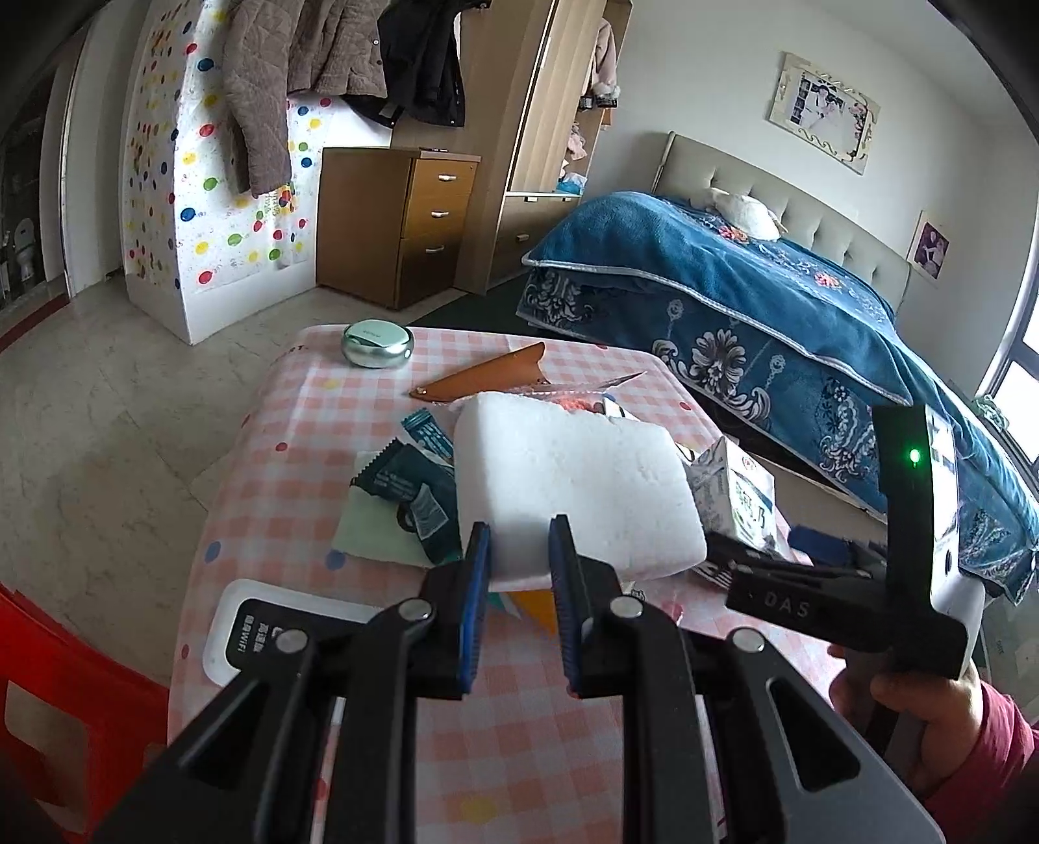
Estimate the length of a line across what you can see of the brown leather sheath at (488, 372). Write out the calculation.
True span ≈ 11.5 cm
Edges: (414, 387), (538, 363)
Span in pixels = sqrt((538 - 414)^2 + (387 - 363)^2) = 126 px
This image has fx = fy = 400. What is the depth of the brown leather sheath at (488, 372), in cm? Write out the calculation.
Depth = focal length * true span / span in pixels = 400 * 11.5 / 126 = 36.5 cm
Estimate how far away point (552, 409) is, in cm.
15.2
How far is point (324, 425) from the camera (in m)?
0.270
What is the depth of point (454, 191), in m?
1.261
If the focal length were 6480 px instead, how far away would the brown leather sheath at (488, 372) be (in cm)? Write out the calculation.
Depth = focal length * true span / span in pixels = 6480 * 11.5 / 126 = 591.4 cm
